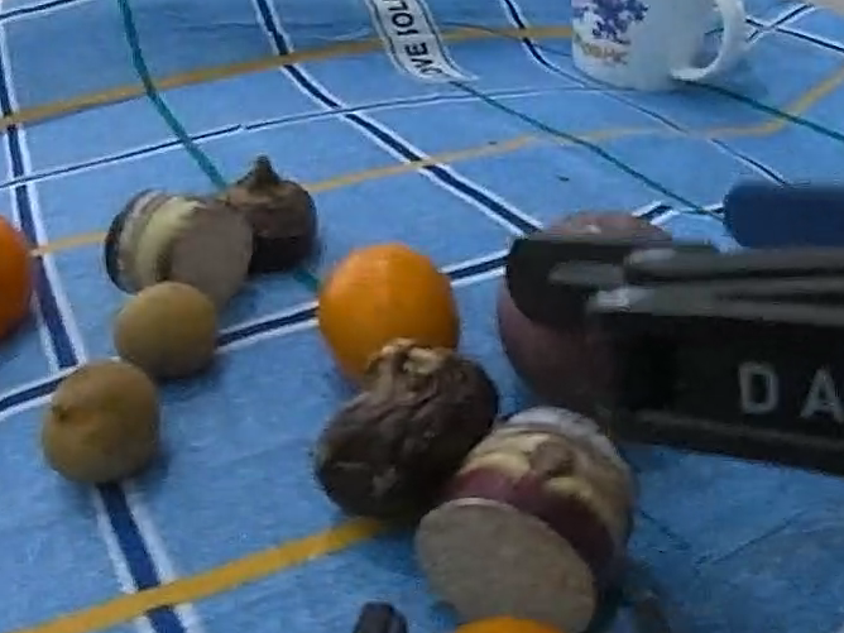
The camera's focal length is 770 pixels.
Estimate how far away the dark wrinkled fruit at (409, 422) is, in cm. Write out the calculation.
Physical size ≈ 3.9 cm
Endpoints: (341, 511), (463, 354)
Size in the image = √((463 − 341)² + (511 − 354)²) = 199 px
Depth = focal length × physical size / size in the image = 770 × 3.9 / 199 = 15.1 cm
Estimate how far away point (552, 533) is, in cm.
12.3
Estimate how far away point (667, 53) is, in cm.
40.9
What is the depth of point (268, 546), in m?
0.150
